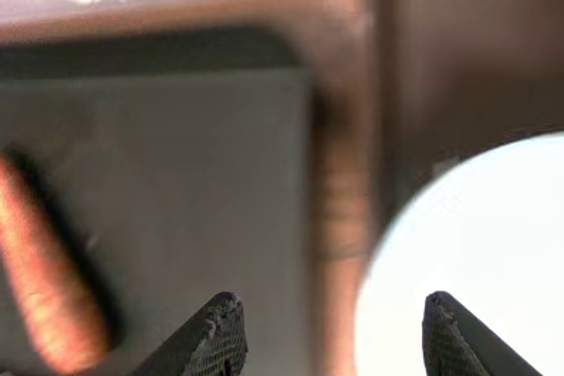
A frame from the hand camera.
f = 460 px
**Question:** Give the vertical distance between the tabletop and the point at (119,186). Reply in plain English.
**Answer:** It's 0.0 centimetres up.

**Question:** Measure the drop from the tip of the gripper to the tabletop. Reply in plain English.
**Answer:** I'd estimate 9.3 centimetres.

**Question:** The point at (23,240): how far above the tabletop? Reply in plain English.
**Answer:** It's 1.9 centimetres up.

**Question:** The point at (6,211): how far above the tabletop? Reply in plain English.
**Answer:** It's 1.9 centimetres up.

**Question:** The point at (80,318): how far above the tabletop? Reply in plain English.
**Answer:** It's 1.7 centimetres up.

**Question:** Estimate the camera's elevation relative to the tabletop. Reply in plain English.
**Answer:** It's 18.4 centimetres up.

